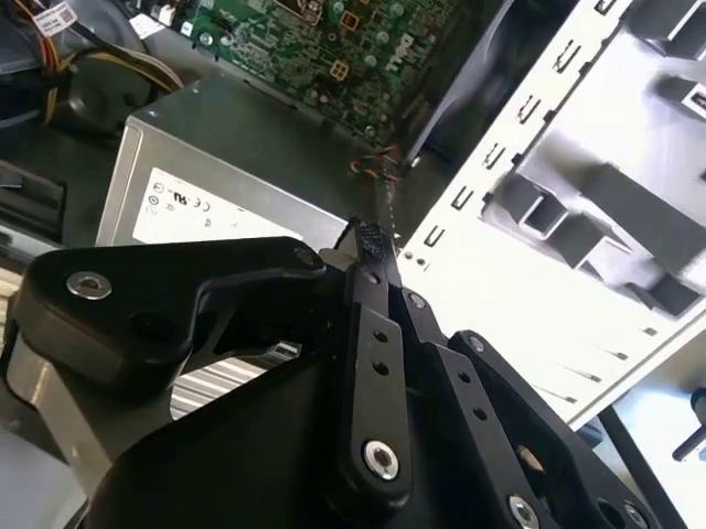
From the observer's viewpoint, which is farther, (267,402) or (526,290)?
(526,290)

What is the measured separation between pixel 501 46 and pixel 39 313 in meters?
0.185

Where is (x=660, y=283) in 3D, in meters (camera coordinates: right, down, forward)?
(0.297, 0.019, 0.416)

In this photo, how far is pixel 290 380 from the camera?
0.079 m

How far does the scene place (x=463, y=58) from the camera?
189 millimetres

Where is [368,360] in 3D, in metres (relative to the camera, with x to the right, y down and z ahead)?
(0.003, 0.018, 0.082)

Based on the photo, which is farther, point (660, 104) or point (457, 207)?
point (660, 104)

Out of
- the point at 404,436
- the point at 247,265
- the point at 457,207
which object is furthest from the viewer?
the point at 457,207

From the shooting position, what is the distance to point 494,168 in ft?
0.616

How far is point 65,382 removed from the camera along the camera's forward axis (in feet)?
0.213

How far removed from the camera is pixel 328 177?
0.254m

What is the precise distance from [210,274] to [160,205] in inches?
5.82

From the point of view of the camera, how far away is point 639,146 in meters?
0.346

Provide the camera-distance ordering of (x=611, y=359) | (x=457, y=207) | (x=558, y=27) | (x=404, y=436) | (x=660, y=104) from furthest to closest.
(x=611, y=359) → (x=660, y=104) → (x=457, y=207) → (x=558, y=27) → (x=404, y=436)

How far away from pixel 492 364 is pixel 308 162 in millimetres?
187

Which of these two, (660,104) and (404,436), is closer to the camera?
(404,436)

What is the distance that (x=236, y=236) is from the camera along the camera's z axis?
0.224 meters

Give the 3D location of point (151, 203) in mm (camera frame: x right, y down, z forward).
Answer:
(-99, -30, 215)

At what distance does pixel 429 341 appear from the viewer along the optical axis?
0.105 meters

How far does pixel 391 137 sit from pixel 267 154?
0.436 ft

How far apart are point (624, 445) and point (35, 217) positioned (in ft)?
5.691

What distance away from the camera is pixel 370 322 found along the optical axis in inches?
3.73

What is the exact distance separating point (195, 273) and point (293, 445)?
0.038 m
